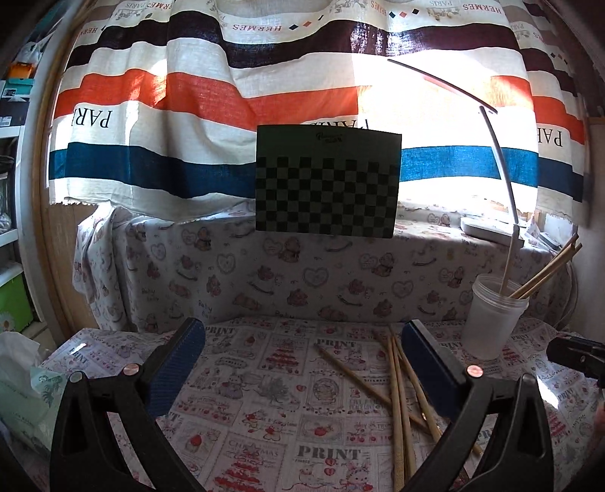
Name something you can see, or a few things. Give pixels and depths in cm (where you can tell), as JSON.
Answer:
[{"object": "tissue pack", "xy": [23, 386]}, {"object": "striped curtain", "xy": [227, 113], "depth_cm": 28.6}]

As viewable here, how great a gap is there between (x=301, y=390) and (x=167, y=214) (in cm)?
30.8

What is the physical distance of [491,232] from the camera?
0.961ft

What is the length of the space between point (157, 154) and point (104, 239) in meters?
0.184

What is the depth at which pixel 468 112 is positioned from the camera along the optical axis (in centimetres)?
29.4

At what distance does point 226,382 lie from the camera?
21.7cm

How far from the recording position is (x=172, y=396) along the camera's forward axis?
2.55 inches

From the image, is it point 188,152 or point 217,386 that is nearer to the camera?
point 217,386

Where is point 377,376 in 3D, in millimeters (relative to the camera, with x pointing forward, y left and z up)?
(236, -90, -146)

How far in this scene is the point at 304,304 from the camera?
34.0cm

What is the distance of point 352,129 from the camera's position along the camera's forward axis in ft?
0.772

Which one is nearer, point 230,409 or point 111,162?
point 230,409

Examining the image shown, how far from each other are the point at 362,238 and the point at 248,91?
0.283 m

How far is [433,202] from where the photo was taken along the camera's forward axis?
39.1 centimetres

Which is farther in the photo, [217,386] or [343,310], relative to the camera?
[343,310]

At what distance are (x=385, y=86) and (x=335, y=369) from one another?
485 mm

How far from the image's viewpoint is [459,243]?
0.960 ft

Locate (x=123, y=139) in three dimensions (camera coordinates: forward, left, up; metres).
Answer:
(0.261, 0.290, 0.185)
